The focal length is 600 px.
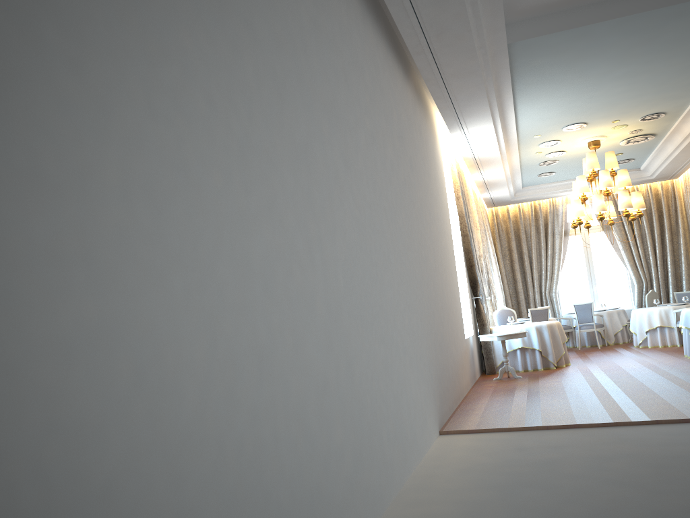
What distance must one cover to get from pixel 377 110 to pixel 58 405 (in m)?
4.48

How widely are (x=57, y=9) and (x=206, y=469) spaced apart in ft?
4.87

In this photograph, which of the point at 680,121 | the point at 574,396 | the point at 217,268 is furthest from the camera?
the point at 680,121

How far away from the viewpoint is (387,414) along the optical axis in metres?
4.39

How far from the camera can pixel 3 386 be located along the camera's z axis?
131 cm

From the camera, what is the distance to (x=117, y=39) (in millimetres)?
1877

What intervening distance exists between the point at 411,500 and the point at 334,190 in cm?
221

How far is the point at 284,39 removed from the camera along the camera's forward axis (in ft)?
11.0

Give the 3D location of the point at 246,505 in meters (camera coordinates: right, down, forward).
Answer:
(-0.37, 0.93, 2.25)

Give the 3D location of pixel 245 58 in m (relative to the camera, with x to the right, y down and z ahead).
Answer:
(-0.47, -0.94, 2.80)

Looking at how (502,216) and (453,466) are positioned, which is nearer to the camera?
(453,466)

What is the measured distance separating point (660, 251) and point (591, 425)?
11.7 metres

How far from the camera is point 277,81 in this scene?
3164 mm

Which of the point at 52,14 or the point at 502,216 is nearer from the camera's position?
the point at 52,14

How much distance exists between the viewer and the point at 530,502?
12.7 feet

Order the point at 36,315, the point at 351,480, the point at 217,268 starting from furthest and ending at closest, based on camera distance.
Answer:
the point at 351,480 → the point at 217,268 → the point at 36,315

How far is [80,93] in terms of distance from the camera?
5.51 ft

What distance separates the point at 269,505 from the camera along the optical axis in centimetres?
243

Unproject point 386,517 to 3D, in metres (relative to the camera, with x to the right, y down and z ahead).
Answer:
(0.27, 1.67, 3.86)

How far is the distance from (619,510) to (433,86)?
17.9ft

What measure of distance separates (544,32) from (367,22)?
2596 mm

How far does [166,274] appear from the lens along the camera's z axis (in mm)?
1959

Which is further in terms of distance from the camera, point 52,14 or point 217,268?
point 217,268
